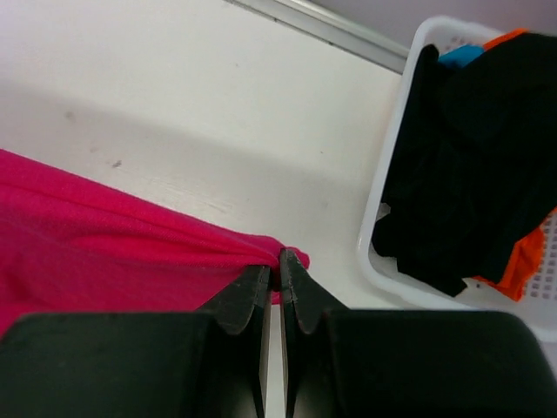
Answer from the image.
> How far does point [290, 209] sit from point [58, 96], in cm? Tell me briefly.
In the real scene, point [58, 96] and point [290, 209] are separated by 35.9 cm, point to point.
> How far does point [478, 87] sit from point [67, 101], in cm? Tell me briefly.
In the real scene, point [67, 101] and point [478, 87] are separated by 53.3 cm, point to point.
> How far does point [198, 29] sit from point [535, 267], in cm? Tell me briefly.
In the real scene, point [535, 267] and point [198, 29] are separated by 56.4 cm, point to point.
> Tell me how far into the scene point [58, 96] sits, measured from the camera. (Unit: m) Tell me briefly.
In camera coordinates, point [58, 96] has a depth of 0.473 m.
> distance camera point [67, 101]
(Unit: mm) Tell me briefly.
The estimated depth of point [67, 101] from the camera is 473 mm.
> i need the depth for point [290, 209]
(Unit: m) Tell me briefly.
Point [290, 209] sits 0.477 m from the camera.
